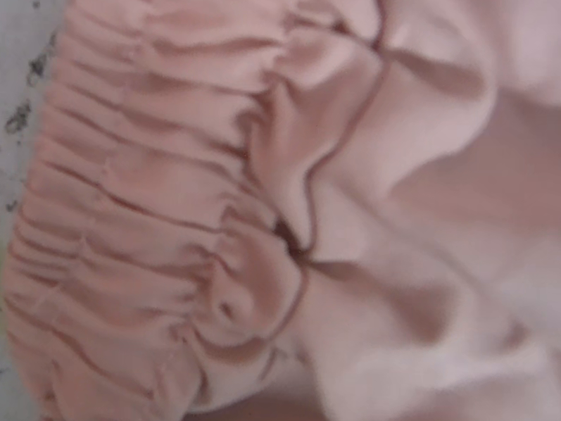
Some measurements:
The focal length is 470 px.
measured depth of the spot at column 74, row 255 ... 7.9 cm.
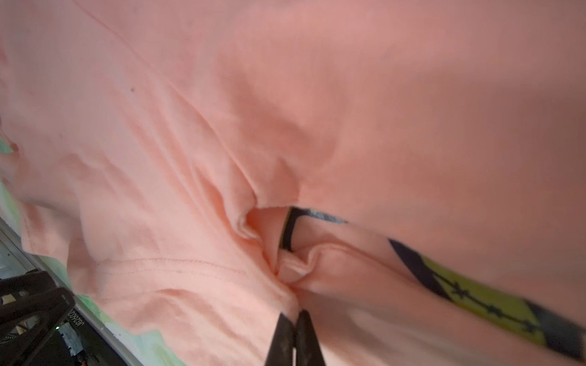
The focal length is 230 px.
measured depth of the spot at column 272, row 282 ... 9.3 cm.
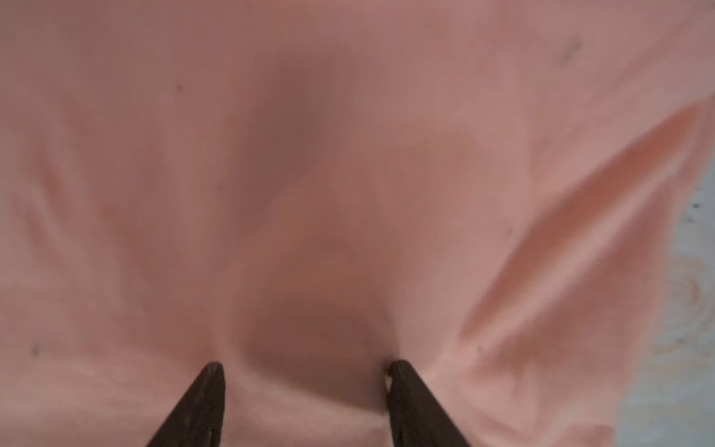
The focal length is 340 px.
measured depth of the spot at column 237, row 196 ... 10.1 cm.
